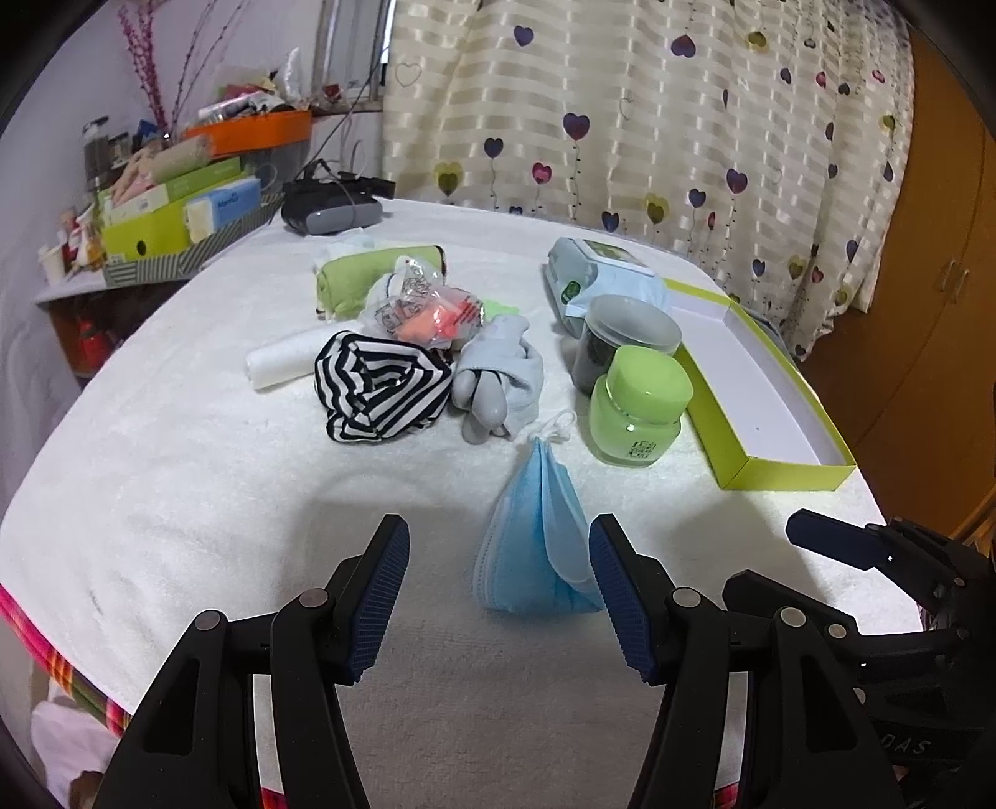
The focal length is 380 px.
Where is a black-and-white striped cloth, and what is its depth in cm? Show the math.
Position in the image: (378, 389)
Edge pixels: (383, 339), (383, 439)
Size in the image = 439 - 339 = 100 px
Real size: about 5.5 cm
Depth = focal length * real size / size in the image = 380 * 5.5 / 100 = 20.9 cm
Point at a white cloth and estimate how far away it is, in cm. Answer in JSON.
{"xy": [181, 493], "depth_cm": 16.1}
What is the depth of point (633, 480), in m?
0.22
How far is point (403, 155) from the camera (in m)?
0.58
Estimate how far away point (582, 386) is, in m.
0.27
